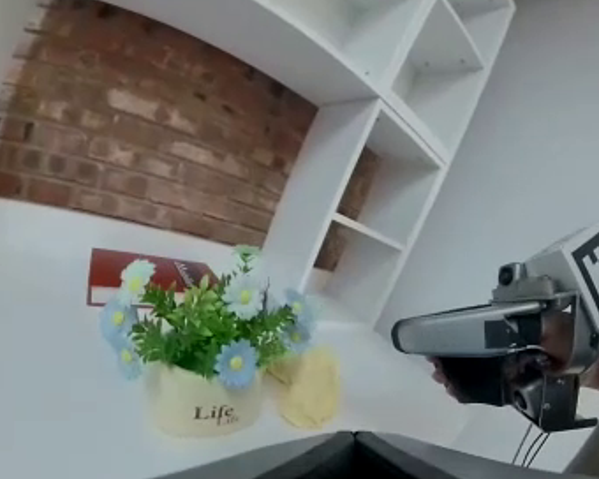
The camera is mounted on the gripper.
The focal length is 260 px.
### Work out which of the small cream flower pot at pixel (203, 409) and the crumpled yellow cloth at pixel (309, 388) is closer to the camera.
the small cream flower pot

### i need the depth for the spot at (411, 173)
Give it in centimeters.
roughly 73.0 centimeters

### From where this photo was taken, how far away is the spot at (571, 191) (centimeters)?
roughly 62.6 centimeters

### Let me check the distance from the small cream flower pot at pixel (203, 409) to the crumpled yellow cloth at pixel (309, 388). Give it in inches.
roughly 5.7 inches

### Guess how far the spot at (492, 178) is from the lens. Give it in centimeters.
roughly 86.6 centimeters

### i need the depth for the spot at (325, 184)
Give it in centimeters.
roughly 57.9 centimeters

